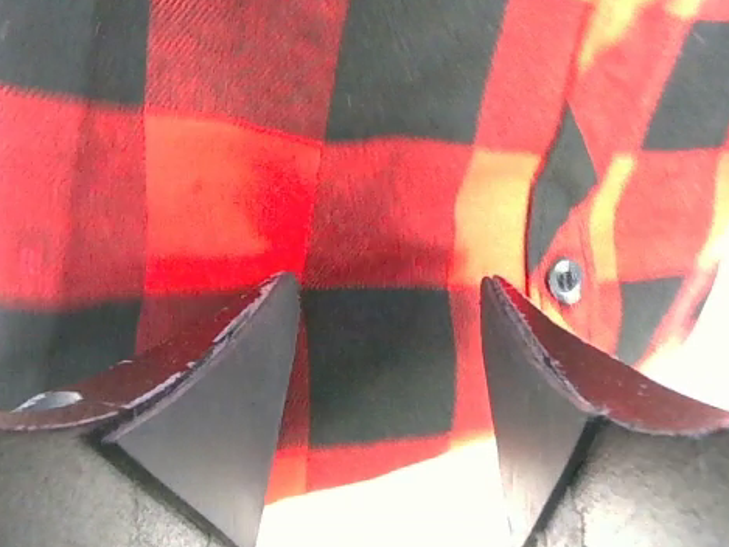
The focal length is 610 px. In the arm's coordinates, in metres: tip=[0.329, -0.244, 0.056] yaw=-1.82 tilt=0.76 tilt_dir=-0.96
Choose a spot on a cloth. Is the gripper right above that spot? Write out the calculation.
Cloth: at (306, 101)
Going straight down, the gripper lands at: (359, 263)
Gap right in the picture ≈ -0.011 m
Gap up in the picture ≈ 0.043 m
Picture right, in the arm's axes = (cos(yaw), sin(yaw)) = (cos(-1.82), sin(-1.82)) = (-0.247, -0.969)
Picture up, in the arm's axes = (-sin(yaw), cos(yaw)) = (0.969, -0.247)
Move = gap right × picture right + gap up × picture up = -0.011 × (-0.247, -0.969) + 0.043 × (0.969, -0.247) = (0.044, 0.000) m
Goal = tip + move = (0.329, -0.244) + (0.044, 0.000) = (0.373, -0.244) m
Distance to move = √(0.044² + 0.000²) = 0.044 m
Lined up (within 0.02 m)? 0.044 ≥ 0.02, so no
